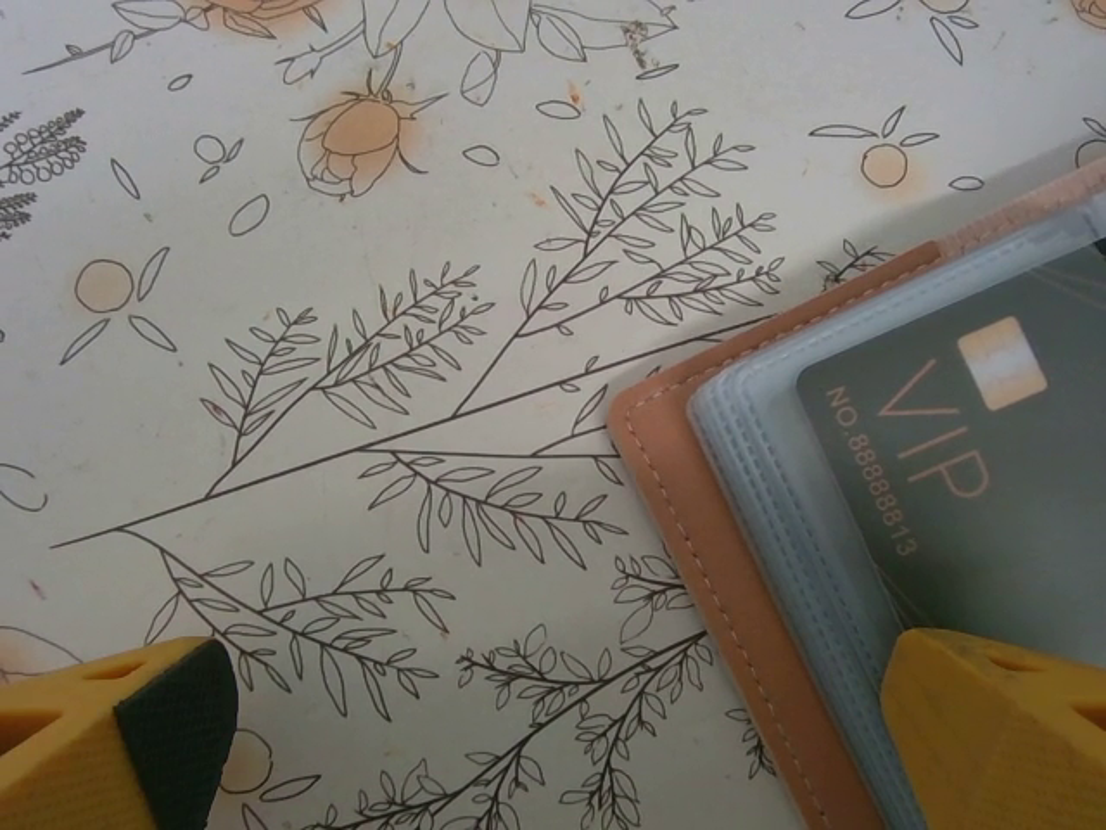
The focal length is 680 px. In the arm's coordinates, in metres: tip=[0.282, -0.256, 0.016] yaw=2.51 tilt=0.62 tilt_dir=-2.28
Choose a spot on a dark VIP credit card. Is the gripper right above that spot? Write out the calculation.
Dark VIP credit card: pixel (968, 467)
Going straight down, the gripper lands at: (556, 656)
Error right in the image ≈ 0.056 m
Error up in the image ≈ 0.026 m
Image right, in the arm's axes = (cos(yaw), sin(yaw)) = (cos(2.51), sin(2.51)) = (-0.807, 0.590)
Image up, in the arm's axes = (-sin(yaw), cos(yaw)) = (-0.590, -0.807)
Move = error right × image right + error up × image up = 0.056 × (-0.807, 0.590) + 0.026 × (-0.590, -0.807) = (-0.061, 0.012) m
Goal = tip + move = (0.282, -0.256) + (-0.061, 0.012) = (0.221, -0.244) m
Length of the move = √((-0.061)² + 0.012²) = 0.062 m
Lined up (within 0.02 m)? 0.062 ≥ 0.02, so no
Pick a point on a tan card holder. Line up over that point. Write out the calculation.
Tan card holder: pixel (692, 519)
Going straight down, the gripper lands at: (556, 656)
Error right in the image ≈ 0.021 m
Error up in the image ≈ 0.020 m
Image right, in the arm's axes = (cos(yaw), sin(yaw)) = (cos(2.51), sin(2.51)) = (-0.807, 0.590)
Image up, in the arm's axes = (-sin(yaw), cos(yaw)) = (-0.590, -0.807)
Move = error right × image right + error up × image up = 0.021 × (-0.807, 0.590) + 0.020 × (-0.590, -0.807) = (-0.029, -0.004) m
Goal = tip + move = (0.282, -0.256) + (-0.029, -0.004) = (0.253, -0.260) m
Length of the move = √((-0.029)² + (-0.004)²) = 0.029 m
Lined up already (within 0.02 m)? 0.029 ≥ 0.02, so no
